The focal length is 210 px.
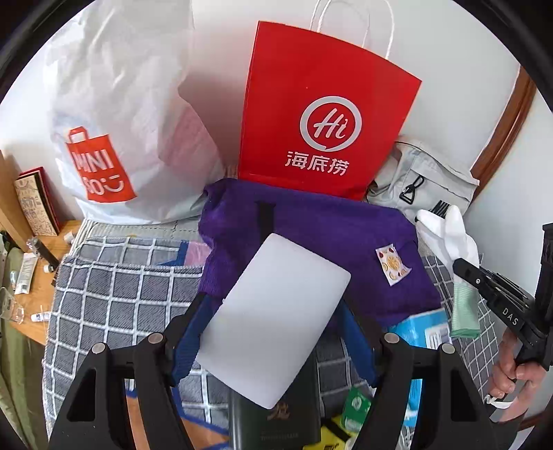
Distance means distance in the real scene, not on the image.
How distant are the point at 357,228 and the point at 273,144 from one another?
0.199 meters

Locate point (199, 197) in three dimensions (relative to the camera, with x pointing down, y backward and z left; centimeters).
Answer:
(-5.8, -27.0, 9.9)

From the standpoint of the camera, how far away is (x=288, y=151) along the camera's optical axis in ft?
0.898

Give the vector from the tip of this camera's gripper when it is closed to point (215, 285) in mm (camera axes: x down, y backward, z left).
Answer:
(11, -79, 59)

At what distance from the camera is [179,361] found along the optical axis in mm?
65

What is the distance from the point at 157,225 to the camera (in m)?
0.277

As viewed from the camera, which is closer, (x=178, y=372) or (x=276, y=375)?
(x=178, y=372)

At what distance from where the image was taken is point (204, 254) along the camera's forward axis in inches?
10.62

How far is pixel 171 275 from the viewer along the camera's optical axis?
9.55 inches

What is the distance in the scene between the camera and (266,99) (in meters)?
0.210

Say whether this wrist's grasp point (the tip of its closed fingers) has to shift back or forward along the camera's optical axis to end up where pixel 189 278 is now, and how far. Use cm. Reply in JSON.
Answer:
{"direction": "forward", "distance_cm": 11.5}

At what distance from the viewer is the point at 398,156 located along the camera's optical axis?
0.310 m

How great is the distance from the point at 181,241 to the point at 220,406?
21.3 cm

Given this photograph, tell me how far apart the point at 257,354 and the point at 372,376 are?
5.1 cm

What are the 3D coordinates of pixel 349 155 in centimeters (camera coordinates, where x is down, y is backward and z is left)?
(-12.4, -28.0, -11.1)

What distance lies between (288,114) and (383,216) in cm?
24.9

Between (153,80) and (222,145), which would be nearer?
(153,80)

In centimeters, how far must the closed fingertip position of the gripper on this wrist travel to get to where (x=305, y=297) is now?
3.7

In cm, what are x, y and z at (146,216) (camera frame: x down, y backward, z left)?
(-3.2, -24.2, 16.6)

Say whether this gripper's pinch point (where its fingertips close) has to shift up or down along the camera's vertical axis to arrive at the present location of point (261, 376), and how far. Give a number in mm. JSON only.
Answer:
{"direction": "down", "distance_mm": 27}

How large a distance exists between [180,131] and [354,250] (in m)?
0.291

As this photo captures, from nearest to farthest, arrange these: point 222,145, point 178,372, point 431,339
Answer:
point 178,372, point 431,339, point 222,145

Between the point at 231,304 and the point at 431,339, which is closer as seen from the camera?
the point at 231,304

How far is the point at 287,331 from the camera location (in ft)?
0.299

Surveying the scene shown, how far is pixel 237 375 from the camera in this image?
0.082 metres

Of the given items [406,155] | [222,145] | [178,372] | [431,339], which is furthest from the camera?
[222,145]

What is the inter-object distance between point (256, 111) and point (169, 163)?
121 mm
